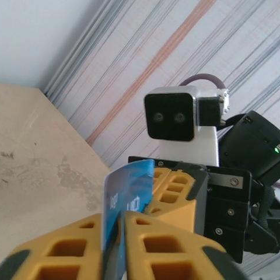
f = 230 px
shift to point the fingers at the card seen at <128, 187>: 0.7cm right, then 0.6cm up.
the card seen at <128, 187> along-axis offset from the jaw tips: 1.5cm.
